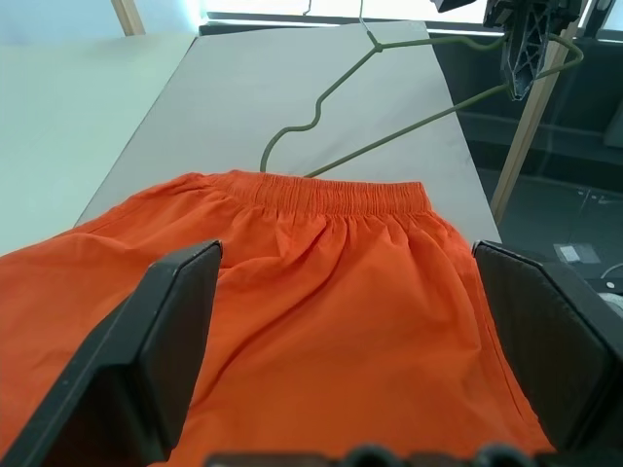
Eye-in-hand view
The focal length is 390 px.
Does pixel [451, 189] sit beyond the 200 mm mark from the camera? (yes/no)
Yes
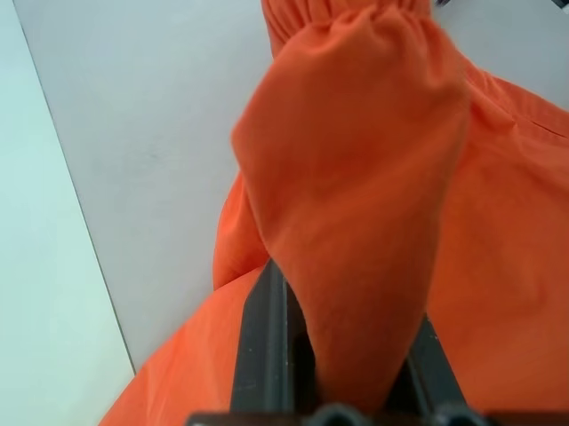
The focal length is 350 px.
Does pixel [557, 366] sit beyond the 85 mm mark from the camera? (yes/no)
Yes
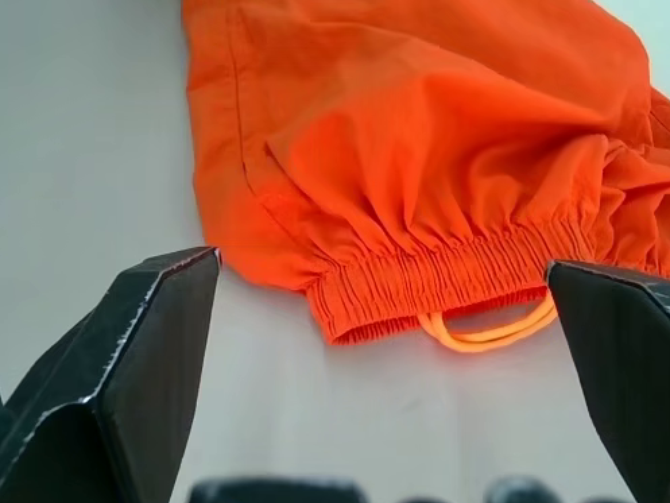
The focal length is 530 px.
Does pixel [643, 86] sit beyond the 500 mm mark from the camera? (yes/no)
No
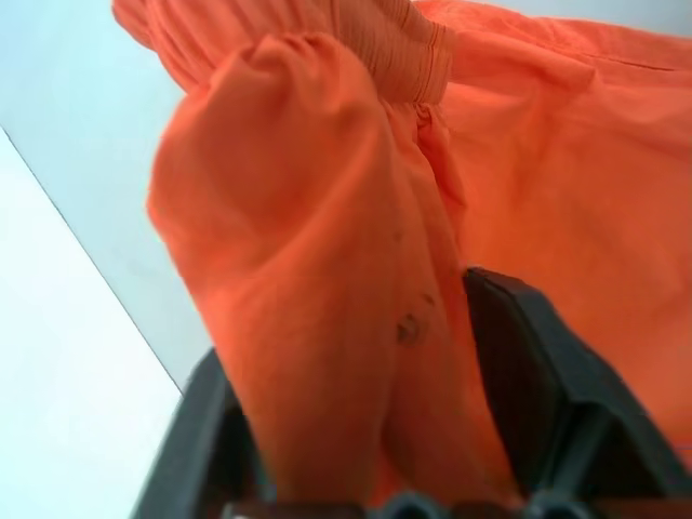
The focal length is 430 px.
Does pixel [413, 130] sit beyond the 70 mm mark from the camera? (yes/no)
Yes
